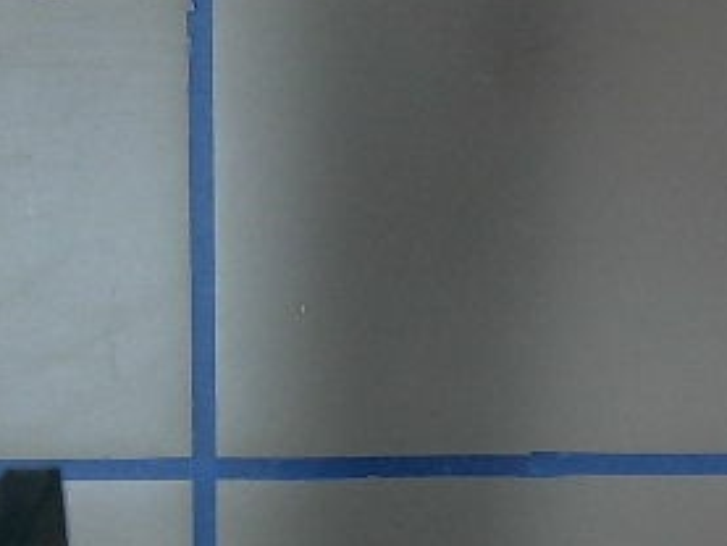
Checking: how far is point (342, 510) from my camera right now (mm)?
507 millimetres
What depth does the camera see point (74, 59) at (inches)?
17.8 inches
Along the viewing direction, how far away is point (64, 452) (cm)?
49.3 centimetres
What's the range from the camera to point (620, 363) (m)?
0.500 metres
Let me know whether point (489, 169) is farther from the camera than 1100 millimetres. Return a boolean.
false
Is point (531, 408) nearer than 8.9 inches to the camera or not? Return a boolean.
false
